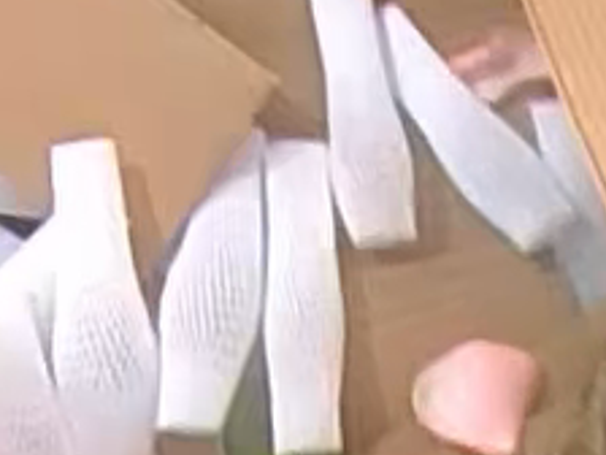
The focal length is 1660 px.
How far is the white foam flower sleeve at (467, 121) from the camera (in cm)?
53.0
